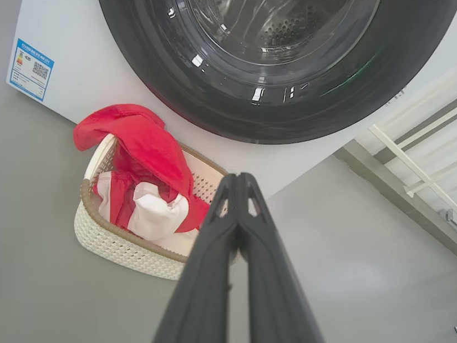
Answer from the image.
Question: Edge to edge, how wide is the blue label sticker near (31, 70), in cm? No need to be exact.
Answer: 7 cm or so.

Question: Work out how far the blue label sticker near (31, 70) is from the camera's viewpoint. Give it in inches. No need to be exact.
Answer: Approximately 20 in.

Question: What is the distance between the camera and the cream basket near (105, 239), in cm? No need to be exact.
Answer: About 41 cm from the camera.

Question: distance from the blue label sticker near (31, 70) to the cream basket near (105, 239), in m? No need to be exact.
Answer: It comes to 0.36 m.

